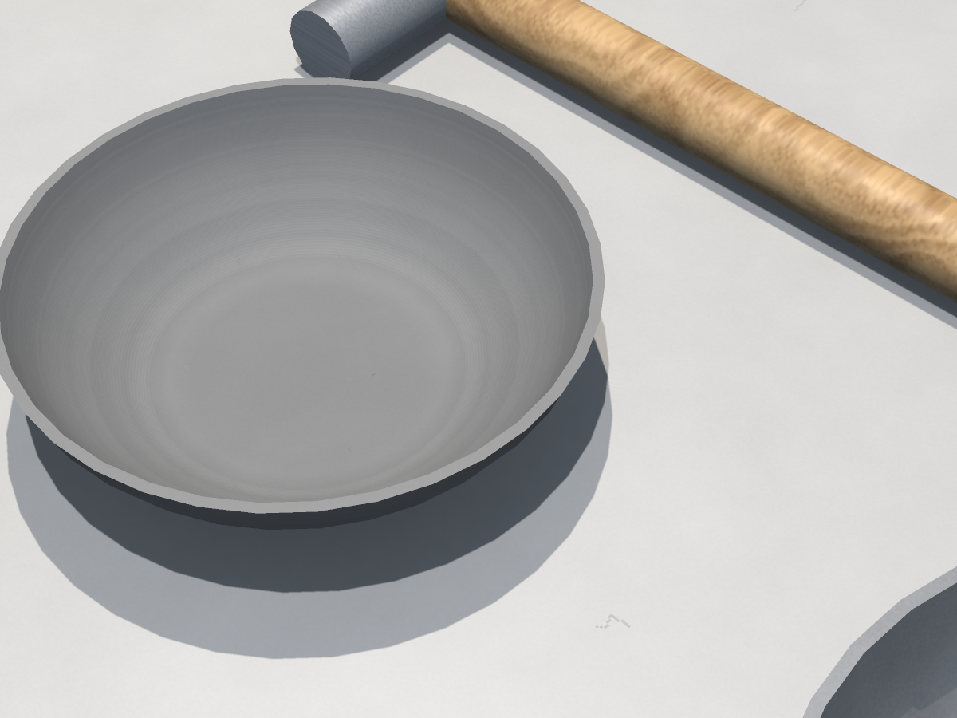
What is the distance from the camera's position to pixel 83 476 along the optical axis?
1.512 ft

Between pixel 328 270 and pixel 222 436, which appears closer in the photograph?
pixel 222 436

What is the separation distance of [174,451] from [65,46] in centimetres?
18.3

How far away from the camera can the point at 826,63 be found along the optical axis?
0.57 meters

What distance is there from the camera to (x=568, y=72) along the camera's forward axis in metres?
0.55

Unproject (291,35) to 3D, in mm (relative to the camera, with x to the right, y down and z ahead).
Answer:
(-58, -101, 565)

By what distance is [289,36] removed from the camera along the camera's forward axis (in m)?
0.58

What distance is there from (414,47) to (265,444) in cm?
17.3

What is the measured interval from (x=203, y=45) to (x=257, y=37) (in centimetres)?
1.7

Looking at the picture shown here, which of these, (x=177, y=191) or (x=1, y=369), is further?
(x=177, y=191)

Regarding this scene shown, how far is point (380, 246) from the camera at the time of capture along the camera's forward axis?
1.666 ft

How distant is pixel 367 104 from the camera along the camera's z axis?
1.660 ft

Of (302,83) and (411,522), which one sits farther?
(302,83)

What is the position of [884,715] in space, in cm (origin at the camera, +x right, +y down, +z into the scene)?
(8.2, 7.2, 36.6)

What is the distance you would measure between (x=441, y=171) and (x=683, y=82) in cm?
8.0

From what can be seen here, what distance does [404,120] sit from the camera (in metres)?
0.51

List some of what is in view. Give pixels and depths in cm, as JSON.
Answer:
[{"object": "bowl", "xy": [297, 301], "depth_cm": 49.8}]

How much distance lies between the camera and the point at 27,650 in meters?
0.42
